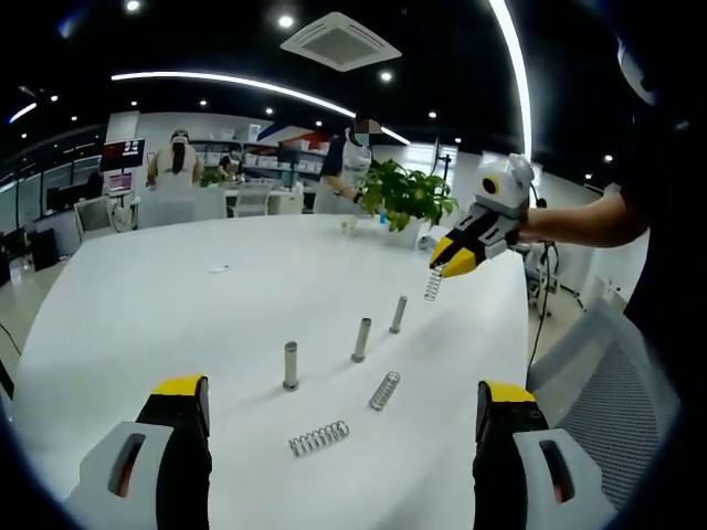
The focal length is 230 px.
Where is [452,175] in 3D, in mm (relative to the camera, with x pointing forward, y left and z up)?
(4711, -2439, 2338)

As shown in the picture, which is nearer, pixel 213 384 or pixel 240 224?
pixel 213 384

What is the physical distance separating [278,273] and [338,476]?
0.41 meters

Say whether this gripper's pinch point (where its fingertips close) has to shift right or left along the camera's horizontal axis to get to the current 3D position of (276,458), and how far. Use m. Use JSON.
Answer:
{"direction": "left", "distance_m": 0.060}

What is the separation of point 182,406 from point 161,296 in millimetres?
365

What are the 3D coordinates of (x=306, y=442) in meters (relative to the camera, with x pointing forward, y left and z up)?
(0.159, 0.035, -0.141)

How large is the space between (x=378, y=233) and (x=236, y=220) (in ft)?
2.22

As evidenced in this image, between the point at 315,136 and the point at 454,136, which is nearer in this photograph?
the point at 454,136

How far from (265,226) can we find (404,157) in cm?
533.8

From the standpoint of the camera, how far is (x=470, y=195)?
4.54 m

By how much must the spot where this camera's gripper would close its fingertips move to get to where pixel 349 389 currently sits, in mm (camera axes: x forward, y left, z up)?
(112, 2, -62)

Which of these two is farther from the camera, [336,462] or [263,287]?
[263,287]

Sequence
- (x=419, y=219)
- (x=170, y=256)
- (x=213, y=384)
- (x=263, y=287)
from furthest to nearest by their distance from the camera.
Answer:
(x=419, y=219)
(x=170, y=256)
(x=263, y=287)
(x=213, y=384)

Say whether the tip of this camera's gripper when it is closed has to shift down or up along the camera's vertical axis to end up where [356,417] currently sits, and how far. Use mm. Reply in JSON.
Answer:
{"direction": "down", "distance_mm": 77}

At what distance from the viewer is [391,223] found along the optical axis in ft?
2.73

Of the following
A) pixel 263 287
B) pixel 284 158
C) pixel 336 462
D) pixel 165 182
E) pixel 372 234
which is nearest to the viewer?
pixel 336 462

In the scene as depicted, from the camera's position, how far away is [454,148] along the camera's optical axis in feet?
14.80

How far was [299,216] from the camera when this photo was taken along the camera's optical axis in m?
1.25

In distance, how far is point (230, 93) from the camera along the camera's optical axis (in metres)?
3.58

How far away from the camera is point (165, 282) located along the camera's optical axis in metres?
0.36

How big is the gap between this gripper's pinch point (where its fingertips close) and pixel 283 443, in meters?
0.11

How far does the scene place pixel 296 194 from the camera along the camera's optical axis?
11.261 feet

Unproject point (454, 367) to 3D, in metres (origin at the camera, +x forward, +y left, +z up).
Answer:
(0.275, -0.144, -0.124)

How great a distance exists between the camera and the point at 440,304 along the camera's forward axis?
45.5 cm

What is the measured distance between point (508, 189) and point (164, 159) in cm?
262.6

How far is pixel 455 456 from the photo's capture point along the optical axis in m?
0.15

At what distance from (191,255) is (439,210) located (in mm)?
838
